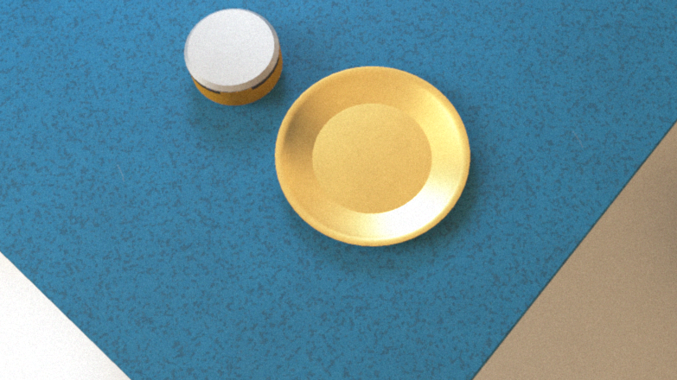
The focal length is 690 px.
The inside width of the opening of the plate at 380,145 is 15.9 cm.
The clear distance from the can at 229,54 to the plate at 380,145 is 2.8 cm.
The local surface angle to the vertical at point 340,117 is 89 deg.
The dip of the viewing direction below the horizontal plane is 70 deg.
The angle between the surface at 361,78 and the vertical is 65 deg.
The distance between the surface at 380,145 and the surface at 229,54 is 15.5 cm.
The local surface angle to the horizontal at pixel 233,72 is 0 deg.
